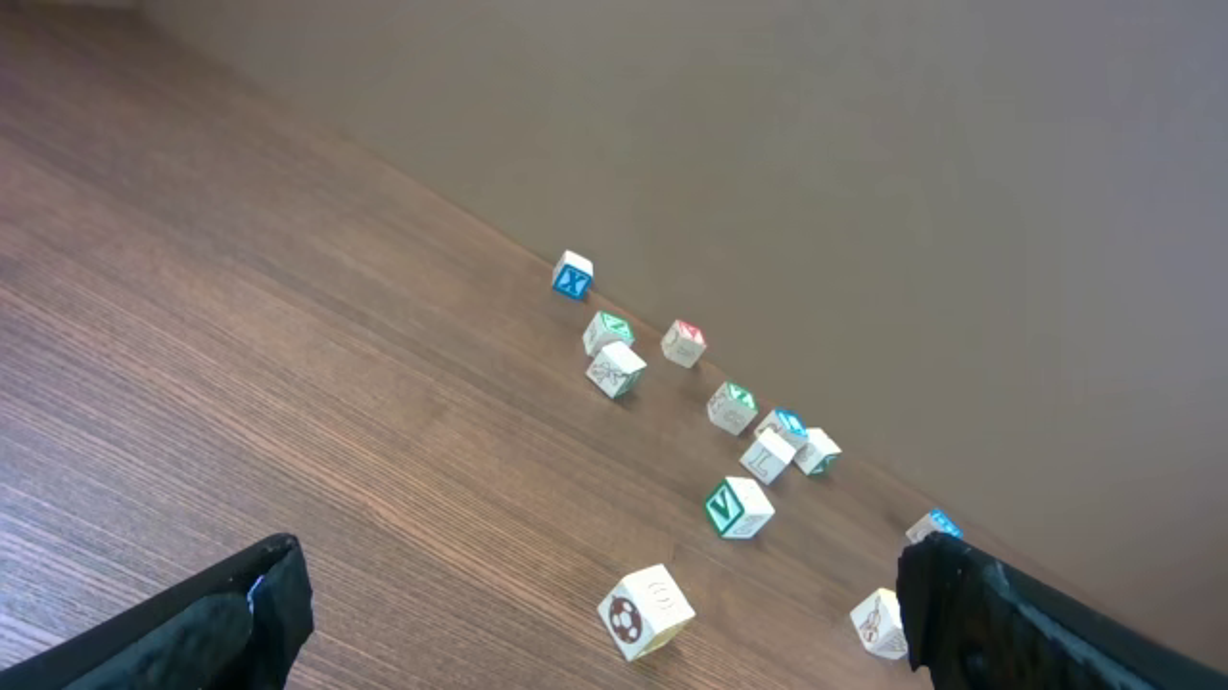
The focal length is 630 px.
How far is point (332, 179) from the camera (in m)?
0.518
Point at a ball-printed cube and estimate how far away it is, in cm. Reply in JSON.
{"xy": [643, 612], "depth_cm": 29.2}
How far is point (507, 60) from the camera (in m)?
0.548
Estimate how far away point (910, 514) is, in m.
0.610
